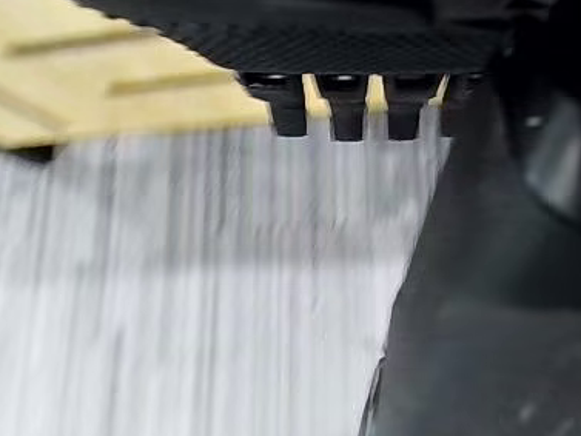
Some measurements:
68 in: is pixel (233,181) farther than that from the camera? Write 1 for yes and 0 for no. 0
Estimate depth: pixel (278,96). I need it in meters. Pixel (278,96) sits about 0.140 m away.
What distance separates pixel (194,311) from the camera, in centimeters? Close to 69.3 cm.
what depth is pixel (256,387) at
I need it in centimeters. It's about 64.1 cm away.
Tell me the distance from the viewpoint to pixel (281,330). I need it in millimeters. Pixel (281,330) sits about 646 mm away.
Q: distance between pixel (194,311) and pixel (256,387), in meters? The distance is about 0.135 m.
